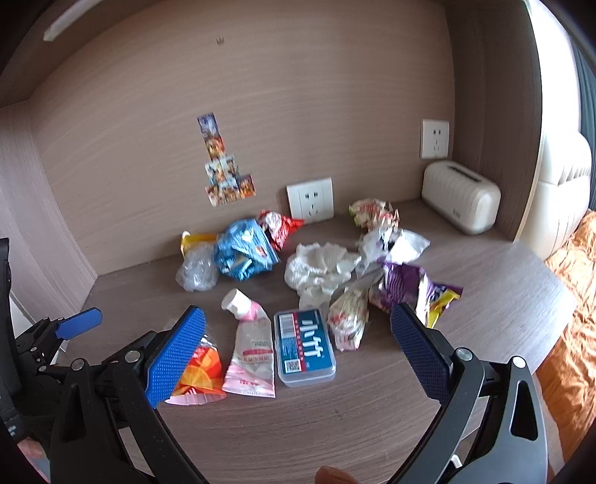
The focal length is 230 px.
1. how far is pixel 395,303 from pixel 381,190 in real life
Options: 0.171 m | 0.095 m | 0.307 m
0.307 m
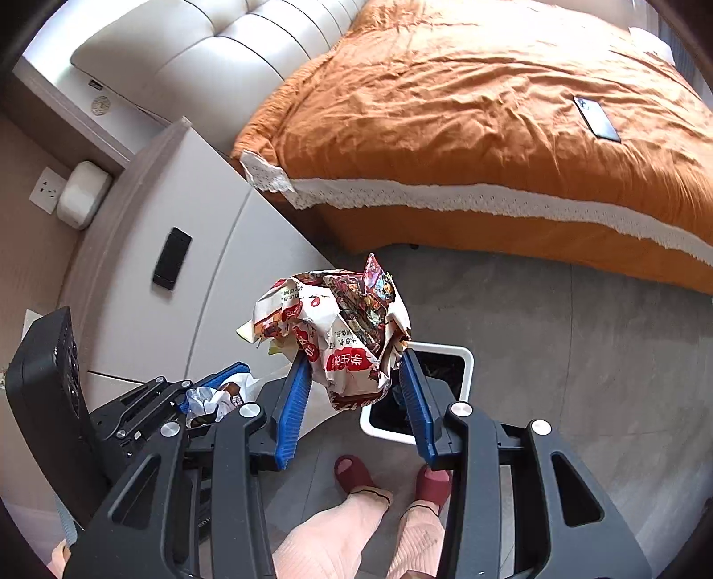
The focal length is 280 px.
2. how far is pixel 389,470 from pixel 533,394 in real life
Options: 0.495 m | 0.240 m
0.495 m
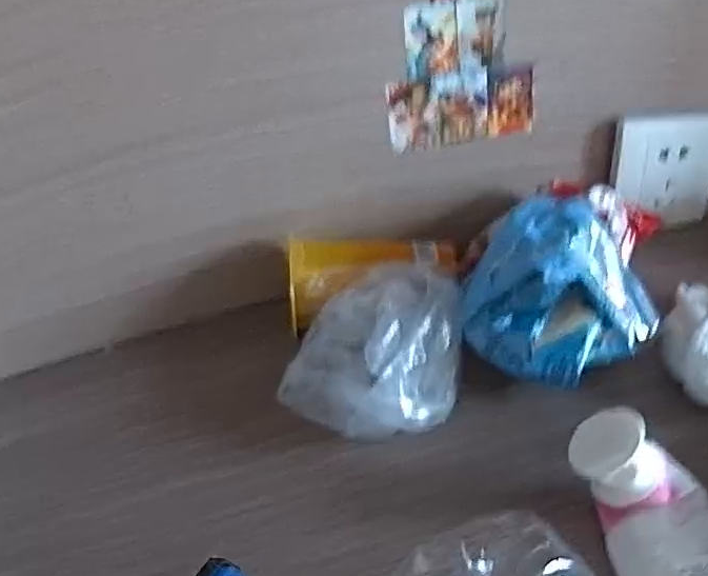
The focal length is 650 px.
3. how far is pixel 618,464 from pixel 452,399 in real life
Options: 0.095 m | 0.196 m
0.095 m
